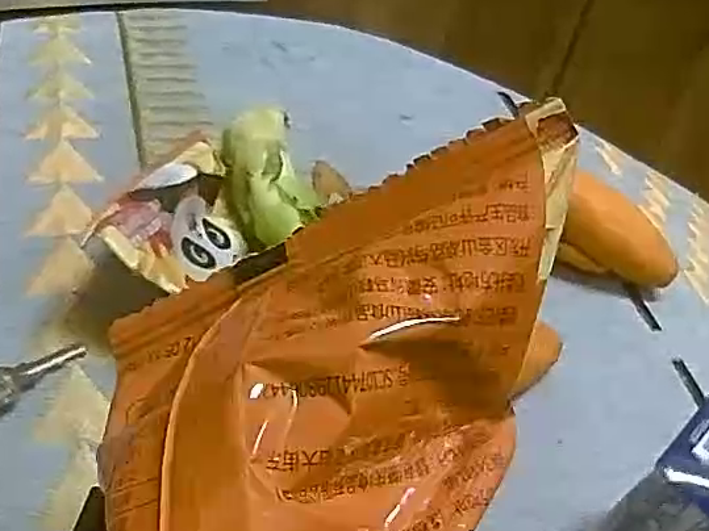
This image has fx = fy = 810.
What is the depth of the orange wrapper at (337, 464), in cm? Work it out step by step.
Physical size ≈ 4.9 cm
Opposite edges: (110, 415), (489, 498)
Apparent size = sqrt((489 - 110)^2 + (498 - 415)^2) = 388 px
Depth = focal length * physical size / apparent size = 810 * 4.9 / 388 = 10.2 cm
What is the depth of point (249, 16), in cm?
37.9
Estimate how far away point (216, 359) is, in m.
0.098
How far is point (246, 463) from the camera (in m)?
0.091
